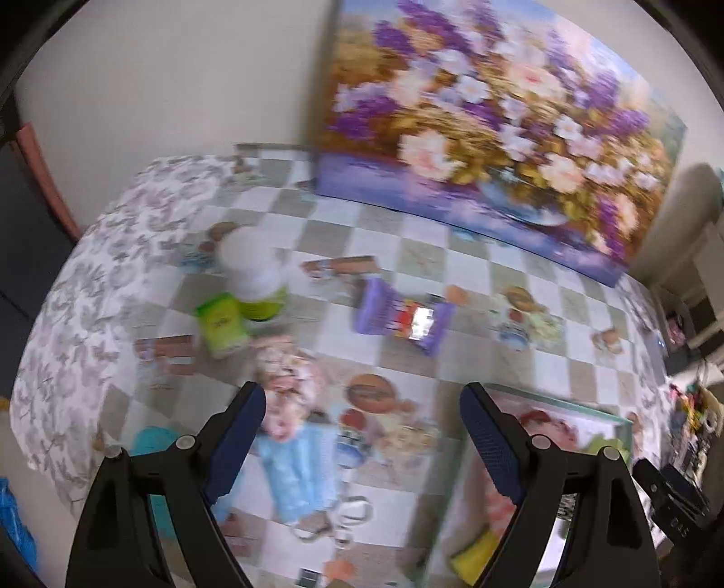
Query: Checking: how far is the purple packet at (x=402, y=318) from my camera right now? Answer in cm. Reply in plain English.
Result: Roughly 27.3 cm.
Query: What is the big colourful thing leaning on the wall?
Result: It is a painting of flowers in a vase.
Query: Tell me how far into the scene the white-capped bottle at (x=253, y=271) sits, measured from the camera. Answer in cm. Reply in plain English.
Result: Approximately 21.3 cm.
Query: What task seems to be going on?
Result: Tidying small items into a tray
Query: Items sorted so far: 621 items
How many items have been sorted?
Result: 621 items
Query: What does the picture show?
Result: Two dark gripper fingers reach over a table with a checked cloth, scattered small items and a tray, with a flower painting behind.
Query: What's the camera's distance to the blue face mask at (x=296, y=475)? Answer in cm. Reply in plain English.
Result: Approximately 20.7 cm.
